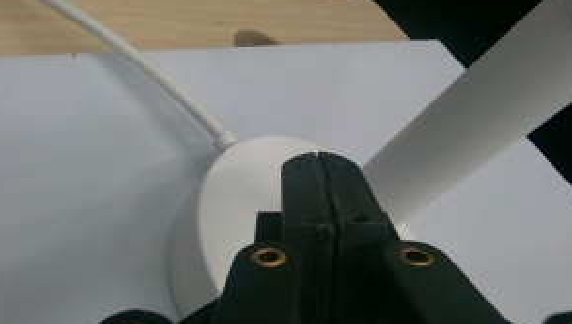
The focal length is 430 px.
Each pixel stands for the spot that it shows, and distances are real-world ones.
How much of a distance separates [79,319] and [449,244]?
20.4 centimetres

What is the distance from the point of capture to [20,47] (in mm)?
202

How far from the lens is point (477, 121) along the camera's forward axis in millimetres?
105

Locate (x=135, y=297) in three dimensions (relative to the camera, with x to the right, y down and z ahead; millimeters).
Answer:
(-50, 45, 140)

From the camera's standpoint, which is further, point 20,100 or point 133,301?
point 20,100

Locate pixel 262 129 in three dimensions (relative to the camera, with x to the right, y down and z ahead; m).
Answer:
(-0.013, -0.017, 0.226)

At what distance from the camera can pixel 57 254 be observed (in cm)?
13.5

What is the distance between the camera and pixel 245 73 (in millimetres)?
249

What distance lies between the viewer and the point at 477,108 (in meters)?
0.103

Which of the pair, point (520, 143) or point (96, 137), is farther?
point (520, 143)

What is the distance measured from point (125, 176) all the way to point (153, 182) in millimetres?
11

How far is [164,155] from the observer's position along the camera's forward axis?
0.181m

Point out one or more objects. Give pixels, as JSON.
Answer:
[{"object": "thin white cord", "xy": [106, 40]}]

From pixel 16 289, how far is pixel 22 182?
0.125 feet

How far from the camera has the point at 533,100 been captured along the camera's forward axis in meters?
0.097

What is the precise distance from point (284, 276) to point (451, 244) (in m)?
0.215

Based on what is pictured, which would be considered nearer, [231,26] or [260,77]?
[260,77]

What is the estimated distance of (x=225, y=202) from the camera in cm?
14.5
